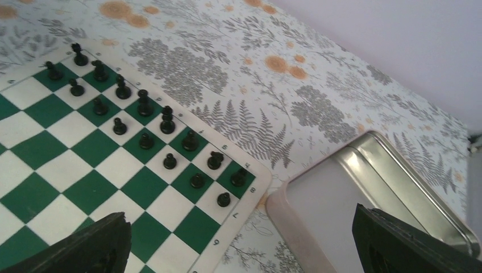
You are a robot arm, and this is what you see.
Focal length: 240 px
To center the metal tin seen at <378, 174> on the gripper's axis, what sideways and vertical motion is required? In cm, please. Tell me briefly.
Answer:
Go 19.1 cm right and 12.7 cm down.
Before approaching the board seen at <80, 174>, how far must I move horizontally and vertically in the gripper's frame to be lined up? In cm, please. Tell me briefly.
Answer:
Move the gripper 17.8 cm left and 7.4 cm down.
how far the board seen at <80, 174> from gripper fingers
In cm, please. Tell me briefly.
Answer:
23.9 cm.
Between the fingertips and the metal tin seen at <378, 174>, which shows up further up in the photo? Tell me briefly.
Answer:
In the photo, the metal tin seen at <378, 174> appears further up.
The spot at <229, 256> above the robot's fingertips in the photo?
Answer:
No.
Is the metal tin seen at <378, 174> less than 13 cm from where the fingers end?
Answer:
no
